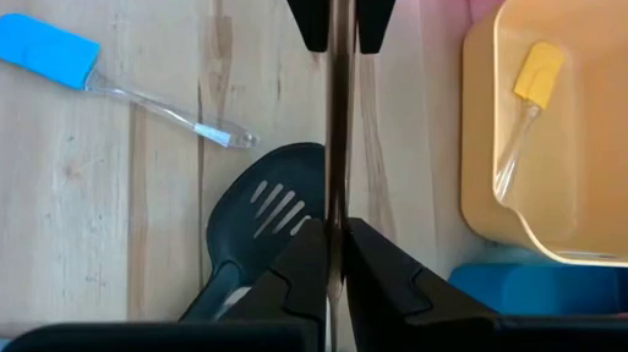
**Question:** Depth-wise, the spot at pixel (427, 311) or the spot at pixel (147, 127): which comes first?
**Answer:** spot at pixel (427, 311)

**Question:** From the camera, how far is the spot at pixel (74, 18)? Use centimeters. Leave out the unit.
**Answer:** 24.9

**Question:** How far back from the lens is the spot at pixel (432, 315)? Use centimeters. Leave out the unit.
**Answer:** 6.0

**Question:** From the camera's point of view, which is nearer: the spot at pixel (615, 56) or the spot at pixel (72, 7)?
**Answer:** spot at pixel (72, 7)

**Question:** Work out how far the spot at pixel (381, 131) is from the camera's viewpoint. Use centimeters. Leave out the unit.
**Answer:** 30.5

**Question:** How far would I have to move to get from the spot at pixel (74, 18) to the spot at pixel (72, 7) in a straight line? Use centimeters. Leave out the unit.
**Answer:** 0.7

